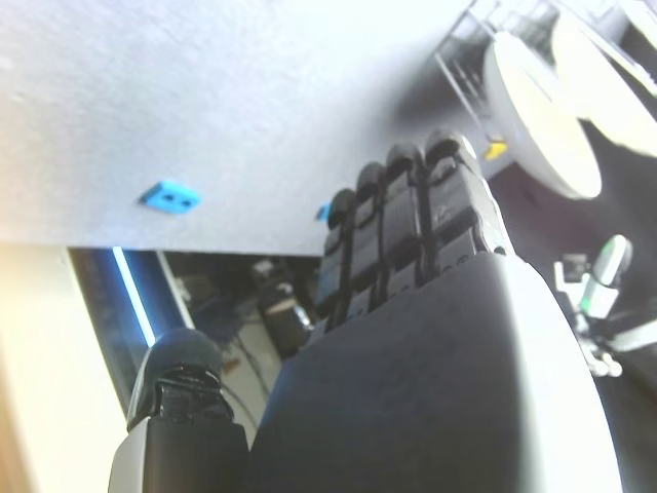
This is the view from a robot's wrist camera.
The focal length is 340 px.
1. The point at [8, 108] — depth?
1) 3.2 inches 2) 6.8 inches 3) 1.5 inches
2
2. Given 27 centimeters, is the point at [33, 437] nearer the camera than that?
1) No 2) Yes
1
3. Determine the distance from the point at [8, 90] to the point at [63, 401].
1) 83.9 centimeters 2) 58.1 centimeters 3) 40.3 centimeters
3
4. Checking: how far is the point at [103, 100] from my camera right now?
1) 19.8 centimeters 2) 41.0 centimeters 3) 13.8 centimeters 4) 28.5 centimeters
1
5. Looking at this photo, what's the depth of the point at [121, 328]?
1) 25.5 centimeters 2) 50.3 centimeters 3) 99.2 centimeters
2
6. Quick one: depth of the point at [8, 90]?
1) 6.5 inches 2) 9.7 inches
1
